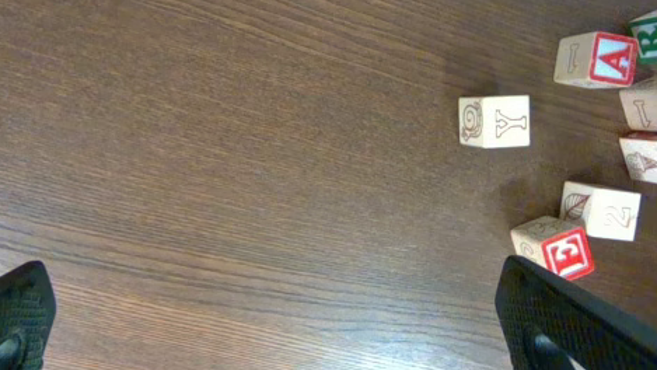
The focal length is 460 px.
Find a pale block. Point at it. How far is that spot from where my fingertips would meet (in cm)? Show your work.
Where the fingertips would meet: at (274, 285), depth ~ 9.5 cm
Pale block: at (600, 208), depth ~ 28.0 cm
Forward = object depth - fingertip depth = 28.0 - 9.5 = 18.5 cm
Right of the fingertips ~ 20.1 cm
Down from the fingertips ~ 1.8 cm
Straight-line distance = sqrt(forward**2 + right**2 + down**2) = sqrt(18.5**2 + 20.1**2 + 1.8**2) = 27.4 cm
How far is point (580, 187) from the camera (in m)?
0.292
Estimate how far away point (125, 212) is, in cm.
27.7
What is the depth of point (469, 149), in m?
0.300
